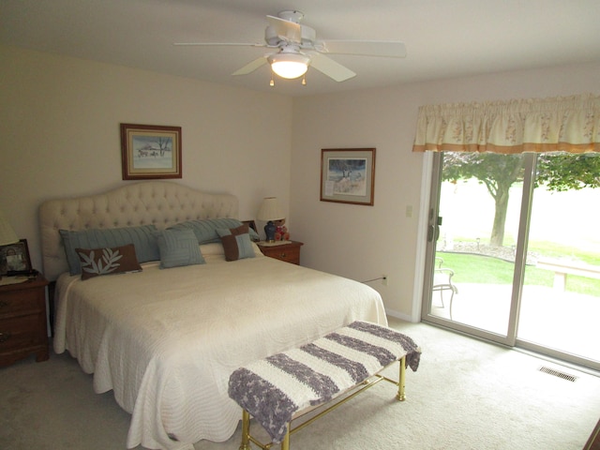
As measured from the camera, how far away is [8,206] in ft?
10.4

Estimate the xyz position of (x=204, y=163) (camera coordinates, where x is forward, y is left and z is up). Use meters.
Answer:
(4.32, 1.05, 0.67)

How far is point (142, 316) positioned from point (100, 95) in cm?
222

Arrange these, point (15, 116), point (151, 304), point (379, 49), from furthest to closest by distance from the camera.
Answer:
point (15, 116) → point (151, 304) → point (379, 49)

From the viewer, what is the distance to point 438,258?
404 centimetres

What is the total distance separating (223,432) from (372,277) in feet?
8.56

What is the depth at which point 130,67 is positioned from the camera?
3631 mm

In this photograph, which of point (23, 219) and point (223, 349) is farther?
point (23, 219)

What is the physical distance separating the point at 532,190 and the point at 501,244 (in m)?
0.55

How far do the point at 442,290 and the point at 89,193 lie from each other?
3.56 m

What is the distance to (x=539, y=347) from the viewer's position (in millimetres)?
3449

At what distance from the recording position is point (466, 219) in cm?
384

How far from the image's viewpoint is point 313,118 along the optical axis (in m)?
4.84

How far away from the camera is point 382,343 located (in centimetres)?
250

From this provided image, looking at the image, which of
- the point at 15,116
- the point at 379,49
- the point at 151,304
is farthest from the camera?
the point at 15,116

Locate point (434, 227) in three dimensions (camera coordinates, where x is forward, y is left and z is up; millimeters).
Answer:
(3957, -1354, -24)

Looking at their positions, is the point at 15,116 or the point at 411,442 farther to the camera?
the point at 15,116

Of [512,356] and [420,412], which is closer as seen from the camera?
[420,412]

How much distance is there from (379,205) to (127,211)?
8.42 ft

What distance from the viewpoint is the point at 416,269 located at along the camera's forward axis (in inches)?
159

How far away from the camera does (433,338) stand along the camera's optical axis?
12.2 feet

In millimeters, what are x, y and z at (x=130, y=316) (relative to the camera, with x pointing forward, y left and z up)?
(2393, 1030, -556)

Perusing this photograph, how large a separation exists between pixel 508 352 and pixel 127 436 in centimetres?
309
